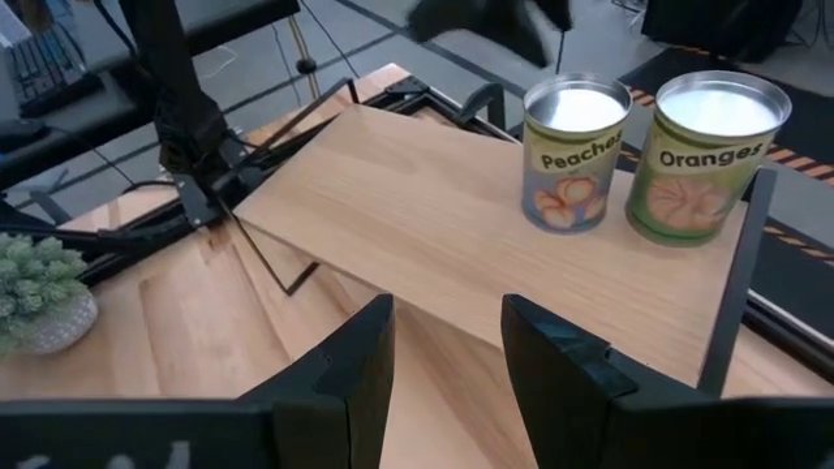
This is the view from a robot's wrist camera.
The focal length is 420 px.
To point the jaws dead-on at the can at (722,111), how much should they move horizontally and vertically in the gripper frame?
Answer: right: 169 mm and up: 38 mm
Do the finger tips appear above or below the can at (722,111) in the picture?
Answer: below
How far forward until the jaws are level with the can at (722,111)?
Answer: 160 mm
